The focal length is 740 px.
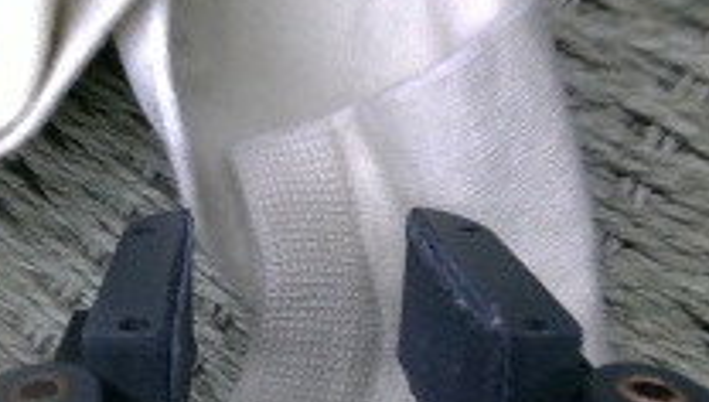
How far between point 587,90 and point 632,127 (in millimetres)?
10

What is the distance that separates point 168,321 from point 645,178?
0.10m

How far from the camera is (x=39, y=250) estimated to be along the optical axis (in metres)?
0.14

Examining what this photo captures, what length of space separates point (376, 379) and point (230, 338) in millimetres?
27

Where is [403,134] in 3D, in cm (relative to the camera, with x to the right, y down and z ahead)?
(0.8, -1.1, 12.8)

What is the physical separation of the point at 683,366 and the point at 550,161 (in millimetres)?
42

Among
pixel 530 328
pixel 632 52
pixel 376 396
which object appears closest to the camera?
pixel 530 328

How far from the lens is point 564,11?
149 millimetres

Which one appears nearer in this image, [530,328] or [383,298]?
[530,328]

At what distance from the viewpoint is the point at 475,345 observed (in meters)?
0.08

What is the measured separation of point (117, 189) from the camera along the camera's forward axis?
0.471ft

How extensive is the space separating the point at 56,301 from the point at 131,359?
0.08m

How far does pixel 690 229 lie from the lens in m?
0.14

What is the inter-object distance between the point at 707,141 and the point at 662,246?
21 mm

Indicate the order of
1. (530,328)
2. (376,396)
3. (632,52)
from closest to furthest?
(530,328)
(376,396)
(632,52)

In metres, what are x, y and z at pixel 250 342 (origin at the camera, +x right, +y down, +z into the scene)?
(-0.017, 0.023, 0.121)

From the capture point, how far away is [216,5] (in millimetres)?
142

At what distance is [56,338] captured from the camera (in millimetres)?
137

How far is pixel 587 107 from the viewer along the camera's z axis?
145mm

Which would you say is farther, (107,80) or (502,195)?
(107,80)

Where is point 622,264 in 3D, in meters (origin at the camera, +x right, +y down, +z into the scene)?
(0.046, 0.011, 0.138)

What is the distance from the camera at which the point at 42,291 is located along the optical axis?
14.0cm
